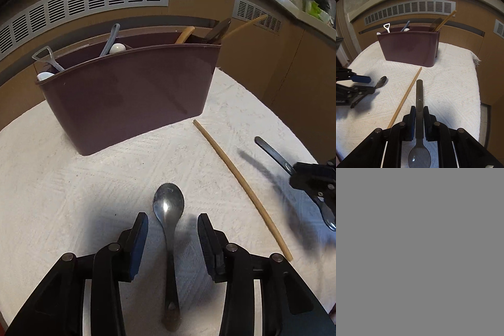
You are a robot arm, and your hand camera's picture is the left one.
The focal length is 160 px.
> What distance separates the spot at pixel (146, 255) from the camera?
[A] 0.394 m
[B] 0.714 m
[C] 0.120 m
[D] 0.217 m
C
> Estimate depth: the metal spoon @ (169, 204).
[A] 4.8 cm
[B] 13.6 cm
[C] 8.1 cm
B
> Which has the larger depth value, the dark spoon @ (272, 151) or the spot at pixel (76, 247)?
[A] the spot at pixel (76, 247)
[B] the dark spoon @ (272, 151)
B
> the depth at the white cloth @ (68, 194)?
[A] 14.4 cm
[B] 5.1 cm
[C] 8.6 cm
A
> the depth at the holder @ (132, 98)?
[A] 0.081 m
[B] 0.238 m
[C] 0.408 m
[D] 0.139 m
D
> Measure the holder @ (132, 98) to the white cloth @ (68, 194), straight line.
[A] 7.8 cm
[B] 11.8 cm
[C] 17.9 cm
B
